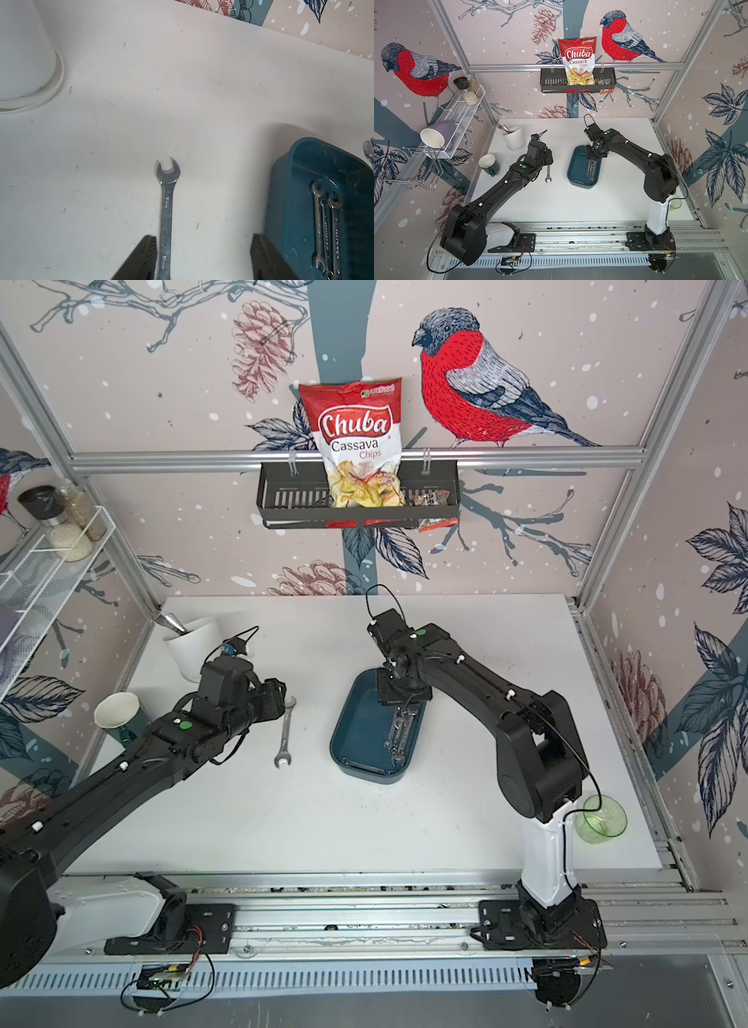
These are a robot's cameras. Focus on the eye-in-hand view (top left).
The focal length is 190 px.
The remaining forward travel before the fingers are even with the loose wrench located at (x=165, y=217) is 11.1 centimetres.
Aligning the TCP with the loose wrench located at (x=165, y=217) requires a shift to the left.
